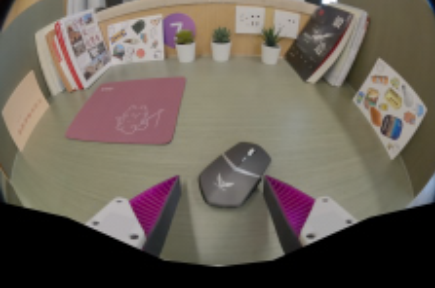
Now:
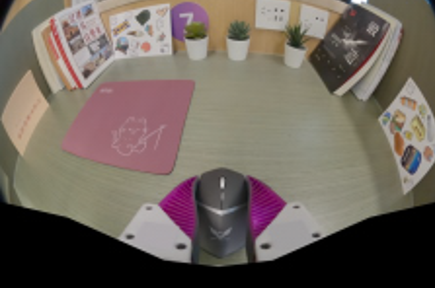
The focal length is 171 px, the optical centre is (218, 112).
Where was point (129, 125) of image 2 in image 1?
[131, 112]
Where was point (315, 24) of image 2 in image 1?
[287, 25]
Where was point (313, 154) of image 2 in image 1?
[290, 124]
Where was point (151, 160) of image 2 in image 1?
[152, 134]
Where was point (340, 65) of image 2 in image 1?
[311, 57]
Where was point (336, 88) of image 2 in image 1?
[308, 77]
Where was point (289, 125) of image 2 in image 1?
[267, 104]
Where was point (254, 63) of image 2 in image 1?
[236, 62]
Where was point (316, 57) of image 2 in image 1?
[291, 54]
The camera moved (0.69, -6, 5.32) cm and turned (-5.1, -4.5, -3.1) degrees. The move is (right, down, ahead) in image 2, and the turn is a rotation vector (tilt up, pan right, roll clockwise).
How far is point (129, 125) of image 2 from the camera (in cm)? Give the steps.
Match in image 1: (131, 112)
Lens distortion: too large to triangulate
Depth ~ 26.6 cm
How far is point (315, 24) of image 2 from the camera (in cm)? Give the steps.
Match in image 1: (287, 25)
Lens distortion: too large to triangulate
Depth ~ 36.5 cm
